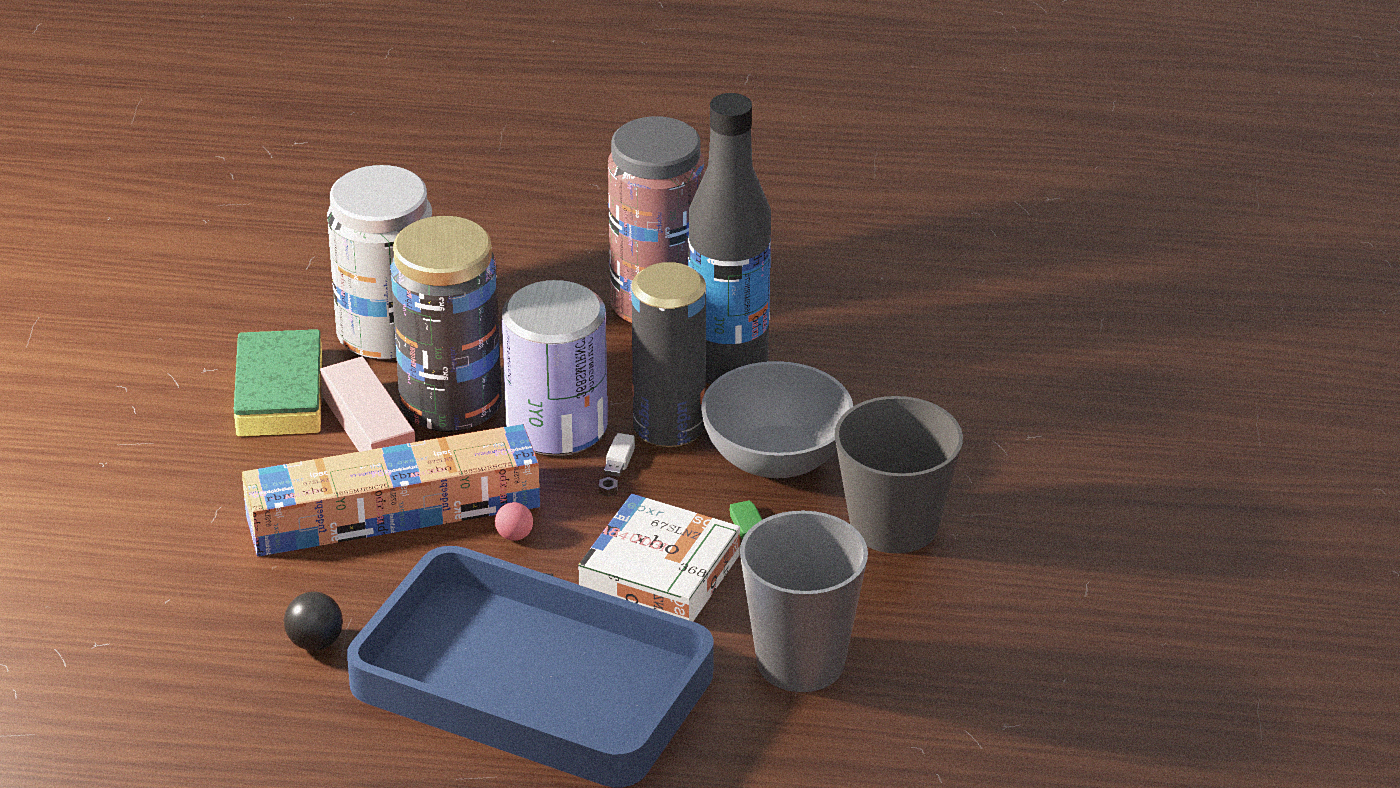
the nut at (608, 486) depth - 2.43 m
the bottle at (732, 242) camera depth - 2.44 m
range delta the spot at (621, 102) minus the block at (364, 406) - 0.37 m
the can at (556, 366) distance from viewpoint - 2.40 m
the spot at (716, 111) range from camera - 2.39 m
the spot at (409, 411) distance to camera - 2.47 m
